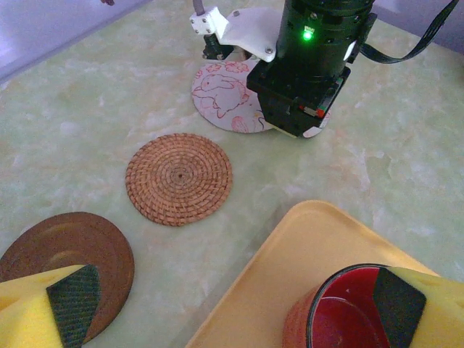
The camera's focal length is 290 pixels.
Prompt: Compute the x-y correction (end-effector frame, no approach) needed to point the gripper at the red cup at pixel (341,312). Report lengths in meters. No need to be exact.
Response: 0.09 m to the right and 0.14 m down, roughly.

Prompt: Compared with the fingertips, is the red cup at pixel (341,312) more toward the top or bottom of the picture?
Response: The red cup at pixel (341,312) is nearer the bottom of the picture than the fingertips.

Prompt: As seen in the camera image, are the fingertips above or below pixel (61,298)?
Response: In the camera image, the fingertips are above pixel (61,298).

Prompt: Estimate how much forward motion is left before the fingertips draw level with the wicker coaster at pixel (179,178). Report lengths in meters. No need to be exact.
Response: 0.18 m.

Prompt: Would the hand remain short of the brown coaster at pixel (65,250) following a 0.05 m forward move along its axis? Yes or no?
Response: Yes

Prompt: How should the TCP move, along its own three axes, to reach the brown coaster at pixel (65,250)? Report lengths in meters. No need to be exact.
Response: The TCP reaches the brown coaster at pixel (65,250) after a tool-frame translation of 0.15 m to the left, 0.10 m down and 0.11 m forward.

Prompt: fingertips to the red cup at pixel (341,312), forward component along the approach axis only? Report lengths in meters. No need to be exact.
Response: Around 0.08 m to go.

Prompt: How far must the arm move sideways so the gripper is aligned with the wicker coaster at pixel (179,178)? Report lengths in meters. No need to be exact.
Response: 0.06 m to the left, roughly.

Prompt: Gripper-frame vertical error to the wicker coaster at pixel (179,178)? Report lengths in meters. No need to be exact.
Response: The up/down offset of the wicker coaster at pixel (179,178) from the tool axis, in the gripper's frame, is 0.07 m down.

